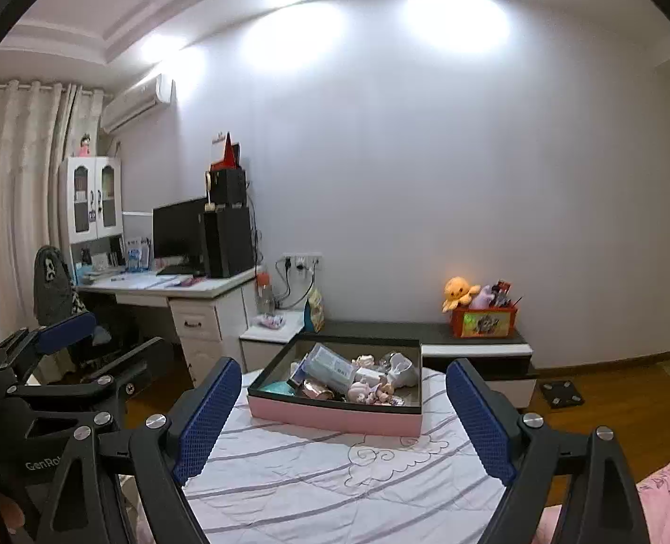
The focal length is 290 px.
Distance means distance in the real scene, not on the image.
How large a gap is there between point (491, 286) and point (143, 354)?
1530 millimetres

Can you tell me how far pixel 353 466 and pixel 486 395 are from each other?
32.0 cm

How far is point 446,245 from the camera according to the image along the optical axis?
56.24 inches

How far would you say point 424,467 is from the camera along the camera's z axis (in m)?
0.302

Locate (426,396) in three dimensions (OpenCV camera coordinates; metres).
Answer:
(0.159, 0.217, 0.457)

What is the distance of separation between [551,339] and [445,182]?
1.134 meters

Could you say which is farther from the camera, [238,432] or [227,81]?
[227,81]

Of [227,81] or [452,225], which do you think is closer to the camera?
[452,225]

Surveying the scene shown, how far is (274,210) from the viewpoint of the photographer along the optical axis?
5.323ft

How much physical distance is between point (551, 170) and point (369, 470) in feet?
5.412

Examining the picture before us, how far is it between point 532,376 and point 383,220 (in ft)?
3.591

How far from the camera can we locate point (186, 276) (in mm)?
1539

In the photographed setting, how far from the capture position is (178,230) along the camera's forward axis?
1637 millimetres

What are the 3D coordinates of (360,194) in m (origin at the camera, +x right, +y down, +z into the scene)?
(0.132, -0.406, 1.487)

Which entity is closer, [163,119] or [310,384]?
[310,384]

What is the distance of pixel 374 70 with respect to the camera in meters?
1.325

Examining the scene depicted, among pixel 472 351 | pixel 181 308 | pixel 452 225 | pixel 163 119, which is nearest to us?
pixel 472 351

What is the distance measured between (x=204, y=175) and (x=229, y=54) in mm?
910

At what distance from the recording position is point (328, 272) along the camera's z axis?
1615 millimetres

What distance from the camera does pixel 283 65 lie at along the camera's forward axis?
1.436 metres

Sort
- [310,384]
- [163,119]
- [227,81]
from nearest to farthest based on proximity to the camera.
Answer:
[310,384] → [227,81] → [163,119]

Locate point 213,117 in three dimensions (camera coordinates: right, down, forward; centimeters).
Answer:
(-80.6, -103.0, 161.1)

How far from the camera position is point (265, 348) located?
1372 mm
